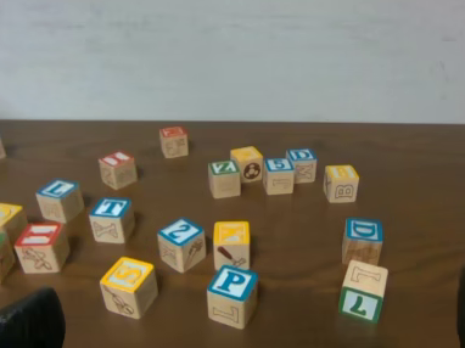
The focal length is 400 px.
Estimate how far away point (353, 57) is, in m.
0.581
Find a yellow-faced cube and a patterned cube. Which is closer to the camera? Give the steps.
Yellow-faced cube: at (340, 181), depth ≈ 42.5 cm
Patterned cube: at (180, 237), depth ≈ 33.3 cm
Comparison: 33.3 < 42.5
Closer: patterned cube
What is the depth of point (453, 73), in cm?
59.7
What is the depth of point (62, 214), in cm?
38.8
